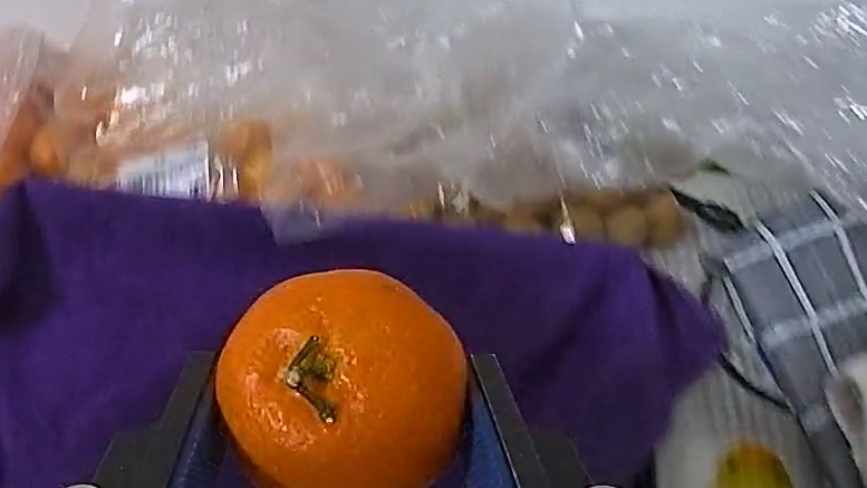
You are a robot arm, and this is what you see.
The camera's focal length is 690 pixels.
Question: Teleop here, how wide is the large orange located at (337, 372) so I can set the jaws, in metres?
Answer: 0.040

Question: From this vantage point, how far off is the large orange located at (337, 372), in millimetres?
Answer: 98

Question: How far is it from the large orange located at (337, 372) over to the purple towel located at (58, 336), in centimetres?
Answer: 26.3

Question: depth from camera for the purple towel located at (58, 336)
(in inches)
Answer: 12.5

